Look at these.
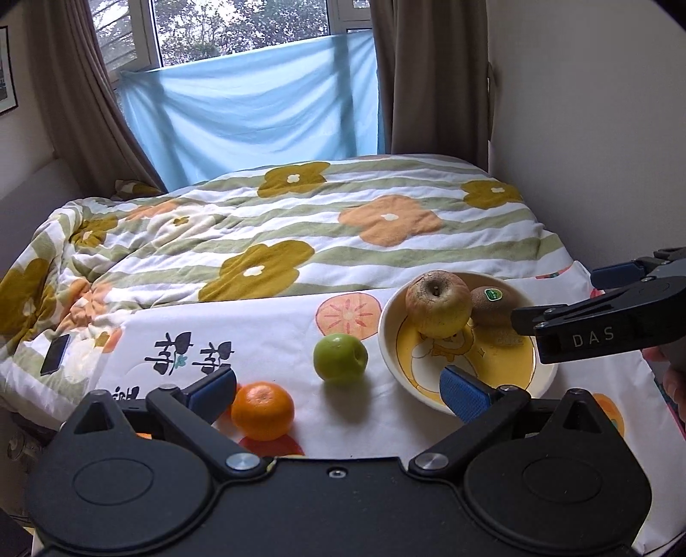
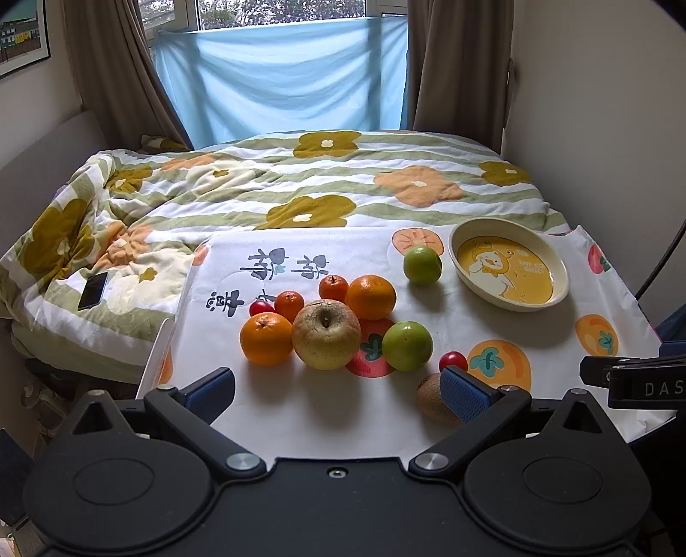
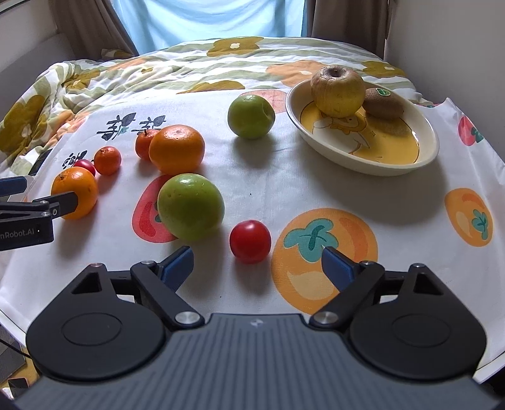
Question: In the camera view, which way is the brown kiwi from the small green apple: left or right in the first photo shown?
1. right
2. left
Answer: 1

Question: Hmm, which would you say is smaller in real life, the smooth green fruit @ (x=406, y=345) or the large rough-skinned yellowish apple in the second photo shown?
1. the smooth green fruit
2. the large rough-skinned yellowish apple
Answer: 1

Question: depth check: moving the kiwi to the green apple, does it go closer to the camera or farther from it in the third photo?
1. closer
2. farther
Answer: 1

